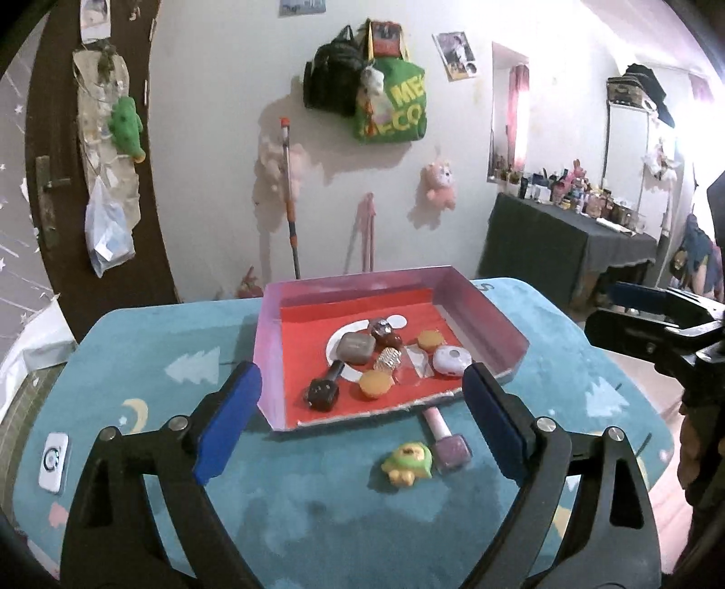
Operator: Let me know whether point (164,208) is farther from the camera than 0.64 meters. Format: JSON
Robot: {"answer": true}
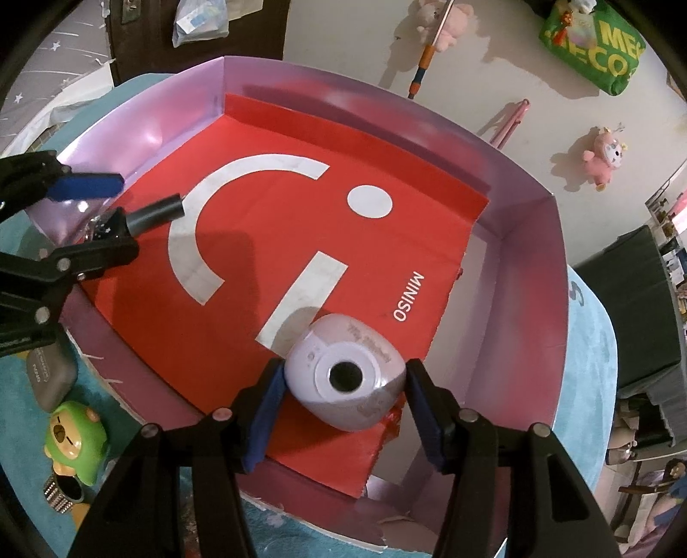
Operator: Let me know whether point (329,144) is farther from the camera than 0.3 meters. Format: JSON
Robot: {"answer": false}
